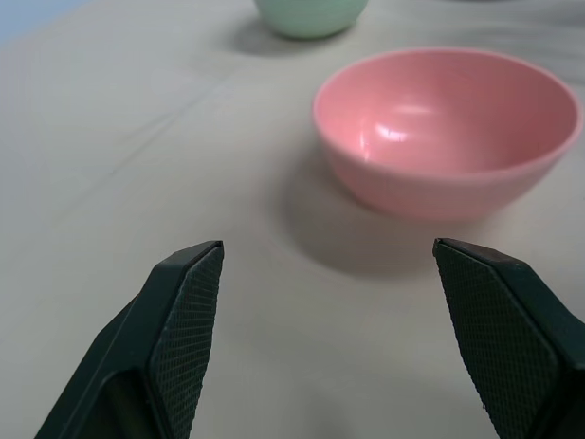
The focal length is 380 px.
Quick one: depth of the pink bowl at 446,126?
244 millimeters.

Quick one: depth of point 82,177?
281 millimeters.

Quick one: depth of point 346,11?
363 millimeters.

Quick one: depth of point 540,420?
60 millimeters.

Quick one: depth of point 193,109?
323 millimeters.

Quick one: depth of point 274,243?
211 millimeters.

